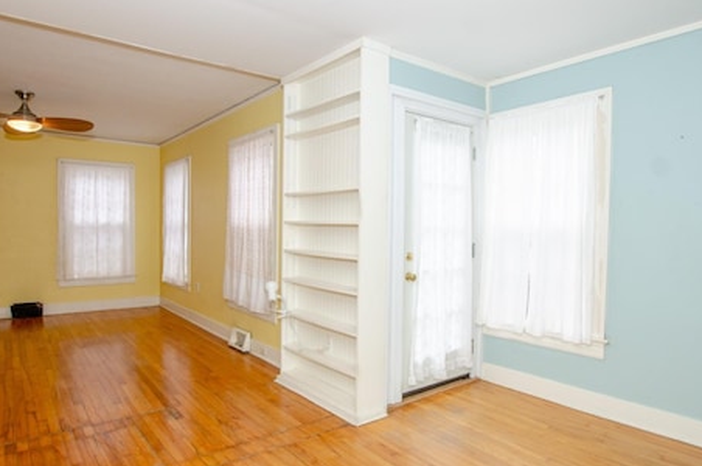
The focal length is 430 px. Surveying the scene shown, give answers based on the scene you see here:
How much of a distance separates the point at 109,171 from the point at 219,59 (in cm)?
426

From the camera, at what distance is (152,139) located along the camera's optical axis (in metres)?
6.75

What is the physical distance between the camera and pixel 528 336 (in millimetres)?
3675

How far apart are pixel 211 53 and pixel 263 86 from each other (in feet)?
3.09

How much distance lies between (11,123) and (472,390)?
503cm

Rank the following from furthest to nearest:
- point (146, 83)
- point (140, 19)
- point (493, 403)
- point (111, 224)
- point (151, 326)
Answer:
point (111, 224), point (151, 326), point (146, 83), point (493, 403), point (140, 19)

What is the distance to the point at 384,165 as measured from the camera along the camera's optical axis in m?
3.23

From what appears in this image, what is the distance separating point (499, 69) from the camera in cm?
372

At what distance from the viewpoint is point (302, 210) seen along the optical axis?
398 cm

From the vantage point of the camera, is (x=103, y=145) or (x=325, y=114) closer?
(x=325, y=114)

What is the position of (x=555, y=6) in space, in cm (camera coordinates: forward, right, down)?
(268, 120, -134)

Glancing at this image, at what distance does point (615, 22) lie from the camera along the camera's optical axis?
289 centimetres

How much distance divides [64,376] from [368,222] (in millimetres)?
3076

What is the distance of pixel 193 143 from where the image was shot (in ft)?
19.7

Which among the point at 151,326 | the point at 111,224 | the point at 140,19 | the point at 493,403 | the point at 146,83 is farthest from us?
the point at 111,224

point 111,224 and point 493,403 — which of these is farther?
point 111,224

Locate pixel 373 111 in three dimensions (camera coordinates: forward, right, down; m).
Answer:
(3.16, 0.15, -0.88)

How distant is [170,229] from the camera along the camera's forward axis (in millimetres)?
6574

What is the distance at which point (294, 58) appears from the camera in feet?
11.4

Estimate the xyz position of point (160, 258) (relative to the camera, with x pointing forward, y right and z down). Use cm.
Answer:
(713, -324, 43)

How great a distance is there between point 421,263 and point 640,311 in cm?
151

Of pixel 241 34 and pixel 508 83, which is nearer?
pixel 241 34

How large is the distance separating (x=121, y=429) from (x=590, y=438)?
3.11 m
